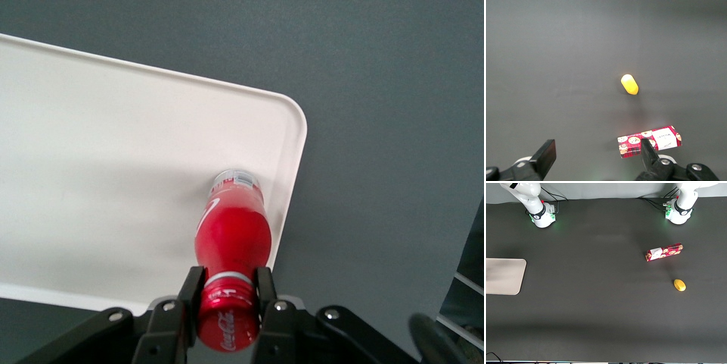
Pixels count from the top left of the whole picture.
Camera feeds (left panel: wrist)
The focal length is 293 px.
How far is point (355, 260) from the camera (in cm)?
32.7
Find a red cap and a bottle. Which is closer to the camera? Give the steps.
Red cap: at (228, 322), depth ≈ 11.7 cm
Bottle: at (233, 228), depth ≈ 16.5 cm
Compare the depths: 11.7 < 16.5
Closer to the camera: red cap
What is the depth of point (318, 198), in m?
0.304
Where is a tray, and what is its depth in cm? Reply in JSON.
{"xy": [98, 174], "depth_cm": 28.3}
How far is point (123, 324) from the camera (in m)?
0.102
